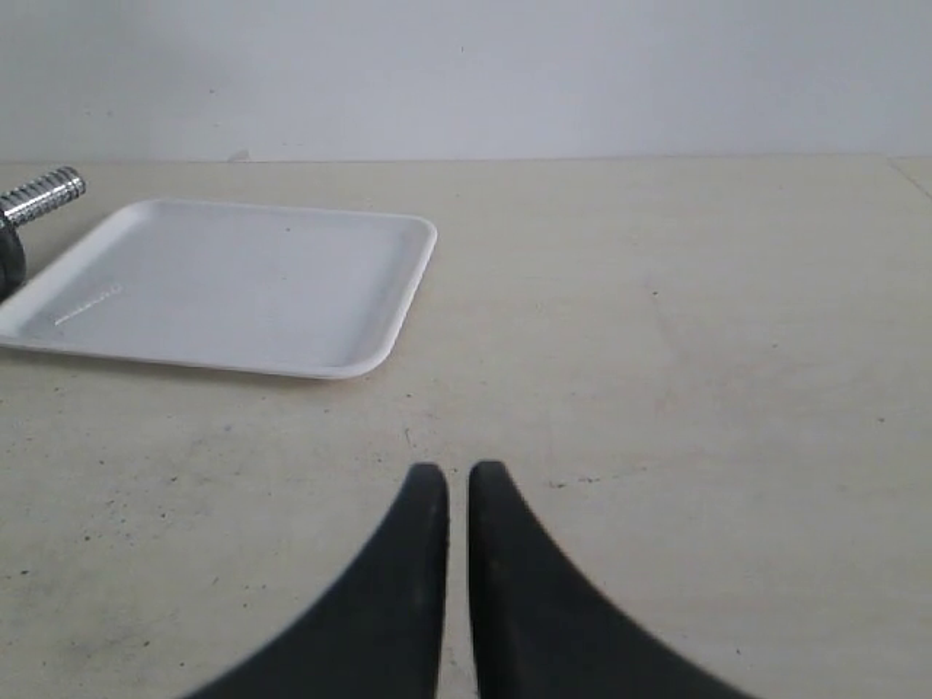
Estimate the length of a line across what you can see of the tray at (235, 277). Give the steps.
Actual size ≈ 26.4 cm
Edges: (36, 274), (411, 300)
Apparent size = √((411 - 36)² + (300 - 274)²) = 376 px
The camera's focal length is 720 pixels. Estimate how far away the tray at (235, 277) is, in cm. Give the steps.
Distance from the camera = focal length × actual size / apparent size = 720 × 26.4 / 376 = 50.6 cm
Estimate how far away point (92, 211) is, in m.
0.59
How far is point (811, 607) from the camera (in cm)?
29.2
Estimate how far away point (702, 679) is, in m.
0.06
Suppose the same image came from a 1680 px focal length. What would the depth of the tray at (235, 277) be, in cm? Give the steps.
Distance from the camera = focal length × actual size / apparent size = 1680 × 26.4 / 376 = 118.0 cm
